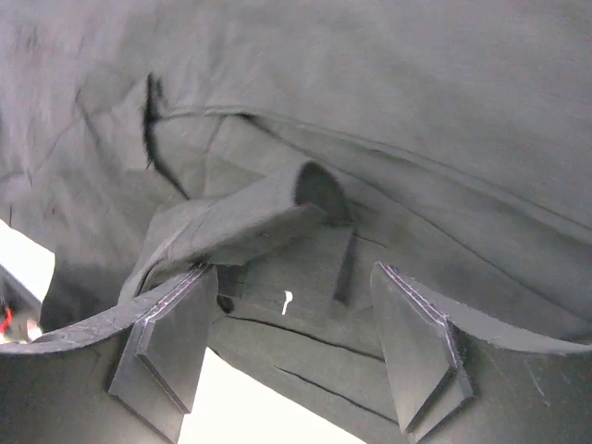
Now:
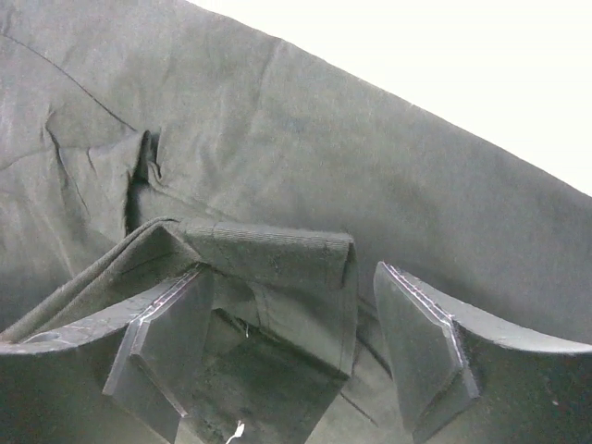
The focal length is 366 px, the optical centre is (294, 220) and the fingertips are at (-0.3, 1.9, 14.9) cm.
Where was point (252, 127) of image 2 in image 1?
[229, 36]
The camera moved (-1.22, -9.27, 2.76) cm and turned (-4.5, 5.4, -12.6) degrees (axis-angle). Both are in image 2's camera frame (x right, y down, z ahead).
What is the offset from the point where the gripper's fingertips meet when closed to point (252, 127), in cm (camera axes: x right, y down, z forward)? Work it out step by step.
In image 1: (229, 36)
Lens distortion: small
Without the rotation = (229, 36) rotated by (4.5, -5.4, 12.6) degrees = (237, -19)
Shift in y = -19 - 127 = -146 px
Pixels from centre = -19 - 220 = -239 px
Depth = (focal length * move down - pixels from centre * move ahead) / shift = (366 * (-9.27) - (-239) * 2.76) / (-146) = (-3392.82 - (-659.64)) / (-146) = -2733.18 / (-146) = 18.7 cm
Right of the camera = (x - centre x) * depth / focal length = (252 - 294) * 18.7 / 366 = -2.1 cm
Down from the camera = (y - centre y) * depth / focal length = (127 - 220) * 18.7 / 366 = -4.8 cm
Offset = (right, down, depth) - fingertips = (-2.1, -4.8, 18.7) - (-0.3, 1.9, 14.9) = (-1.8, -6.7, 3.8) cm
Between the fingers? no
